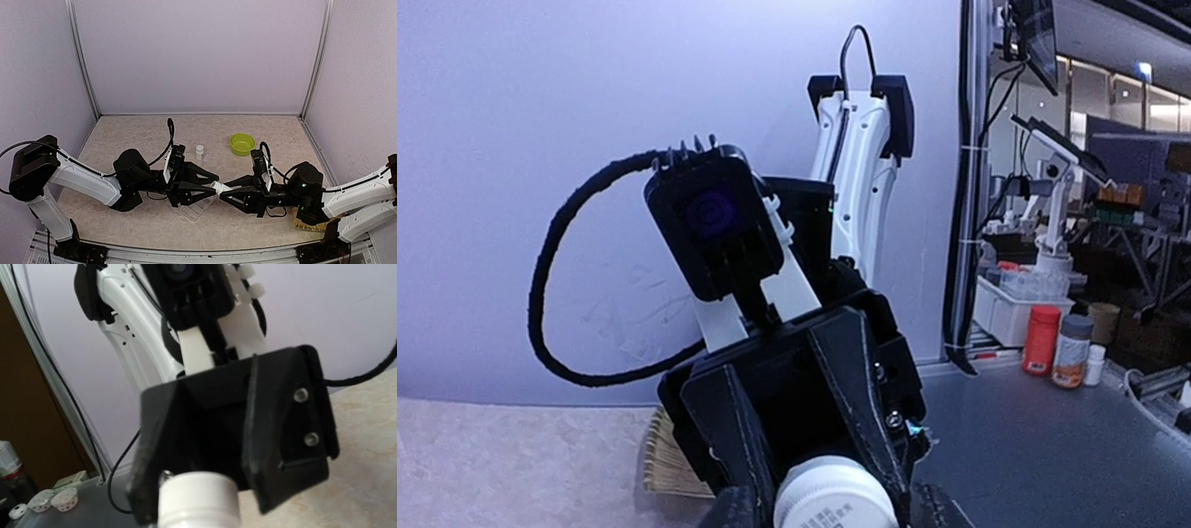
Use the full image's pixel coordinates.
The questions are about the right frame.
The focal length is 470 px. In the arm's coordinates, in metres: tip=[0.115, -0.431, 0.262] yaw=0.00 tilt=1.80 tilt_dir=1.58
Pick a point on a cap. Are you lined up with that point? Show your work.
Cap: pixel (837, 525)
Going straight down, the gripper lands at: (831, 504)
Error right in the picture: about 0.001 m
Error up in the picture: about -0.010 m
Picture right, in the arm's axes = (cos(yaw), sin(yaw)) = (cos(0.00), sin(0.00)) = (1.000, 0.000)
Picture up, in the arm's axes = (-sin(yaw), cos(yaw)) = (0.000, 1.000)
Move = error right * picture right + error up * picture up = 0.001 * (1.000, 0.000) + (-0.010) * (0.000, 1.000) = (0.001, -0.010) m
New position = tip + move = (0.115, -0.431) + (0.001, -0.010) = (0.116, -0.441) m
Distance to move = sqrt(0.001^2 + (-0.010)^2) = 0.010 m
Lined up (within 0.02 m)? 0.010 < 0.02, so yes
